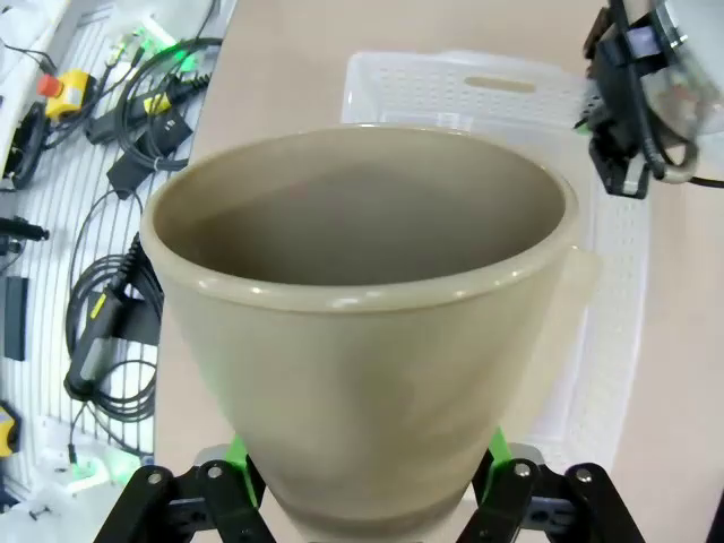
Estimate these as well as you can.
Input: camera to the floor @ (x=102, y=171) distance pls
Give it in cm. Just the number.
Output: 54.0
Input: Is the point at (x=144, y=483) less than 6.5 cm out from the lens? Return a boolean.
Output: false
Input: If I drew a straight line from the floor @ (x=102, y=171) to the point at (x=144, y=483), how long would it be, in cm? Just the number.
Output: 62.5
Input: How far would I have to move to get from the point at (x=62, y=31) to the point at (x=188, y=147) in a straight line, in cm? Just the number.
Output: 52.9
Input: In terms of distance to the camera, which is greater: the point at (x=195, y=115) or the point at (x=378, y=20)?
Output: point at (x=195, y=115)
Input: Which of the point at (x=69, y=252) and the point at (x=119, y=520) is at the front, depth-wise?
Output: point at (x=119, y=520)
